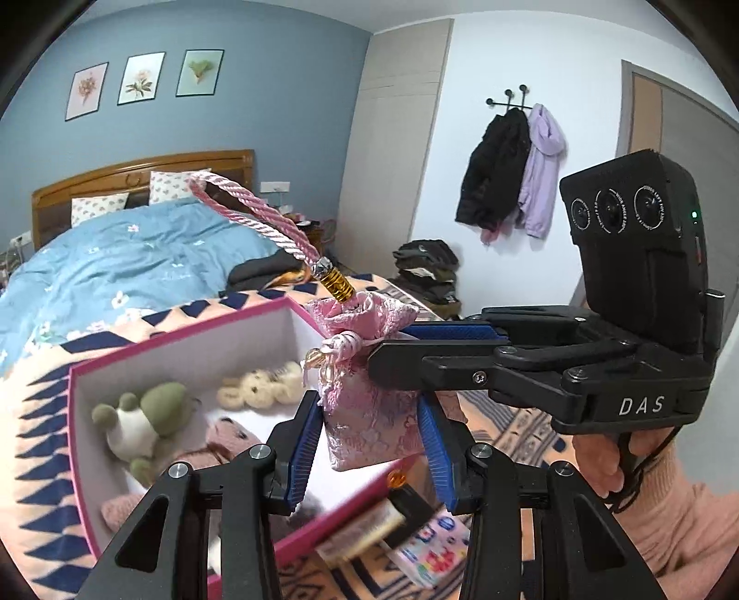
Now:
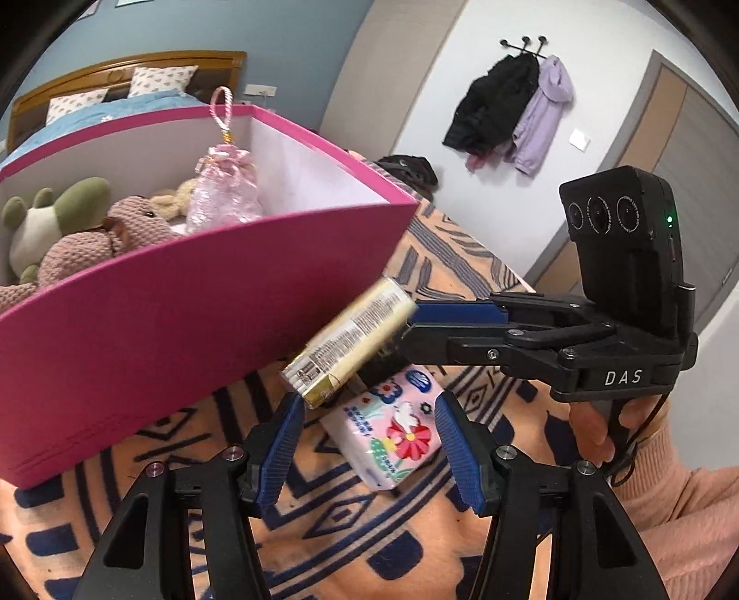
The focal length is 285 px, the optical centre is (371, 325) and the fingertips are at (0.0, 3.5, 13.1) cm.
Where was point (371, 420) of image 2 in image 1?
[417, 555]
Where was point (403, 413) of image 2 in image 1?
[436, 546]
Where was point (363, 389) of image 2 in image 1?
[411, 535]
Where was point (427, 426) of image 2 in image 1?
[452, 551]
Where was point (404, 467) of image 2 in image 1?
[438, 576]
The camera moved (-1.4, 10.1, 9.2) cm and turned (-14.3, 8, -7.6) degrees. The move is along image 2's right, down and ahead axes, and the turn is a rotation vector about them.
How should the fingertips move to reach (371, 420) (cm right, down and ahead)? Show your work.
Match in image 1: (417, 555)
Lens distortion: too large to triangulate
Depth ≈ 14.5 cm
Right of the camera ≈ 0.0 cm
Down from the camera ≈ 5.0 cm
Offset = (right, down, depth) − fingertips = (0.0, 5.0, 14.5) − (0.0, 3.5, 13.1) = (0.0, 1.5, 1.4) cm
Is that point where the fingertips would close? no
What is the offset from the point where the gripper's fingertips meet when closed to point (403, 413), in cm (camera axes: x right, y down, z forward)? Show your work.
Match in image 1: (436, 546)
Lens distortion: too large to triangulate
Depth ≈ 15.5 cm
Right of the camera ≈ 1.8 cm
Down from the camera ≈ 5.0 cm
Offset = (right, down, depth) − fingertips = (1.8, 5.0, 15.5) − (0.0, 3.5, 13.1) = (1.8, 1.5, 2.4) cm
Is that point where the fingertips would close? no
